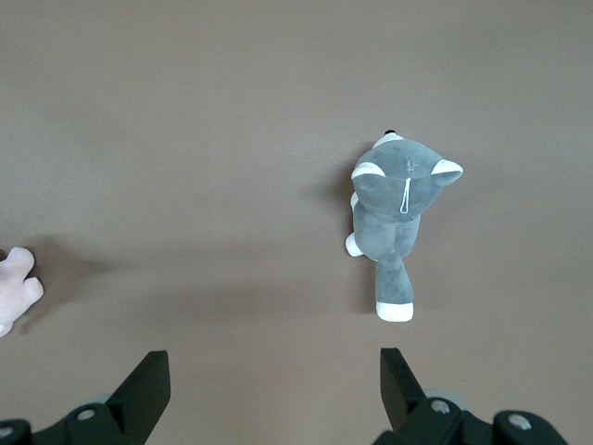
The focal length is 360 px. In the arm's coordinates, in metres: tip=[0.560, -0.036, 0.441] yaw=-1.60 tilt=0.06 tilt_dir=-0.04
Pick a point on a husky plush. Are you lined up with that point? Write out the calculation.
Husky plush: at (400, 176)
Going straight down, the gripper lands at: (289, 243)
Error right in the image ≈ 0.141 m
Error up in the image ≈ 0.100 m
Image right, in the arm's axes = (cos(yaw), sin(yaw)) = (cos(-1.60), sin(-1.60)) = (-0.029, -1.000)
Image up, in the arm's axes = (-sin(yaw), cos(yaw)) = (1.000, -0.029)
Move = error right × image right + error up × image up = 0.141 × (-0.029, -1.000) + 0.100 × (1.000, -0.029) = (0.096, -0.144) m
Goal = tip + move = (0.560, -0.036) + (0.096, -0.144) = (0.656, -0.180) m
Length of the move = √(0.096² + (-0.144)²) = 0.173 m
Lined up (within 0.02 m)? 0.173 ≥ 0.02, so no
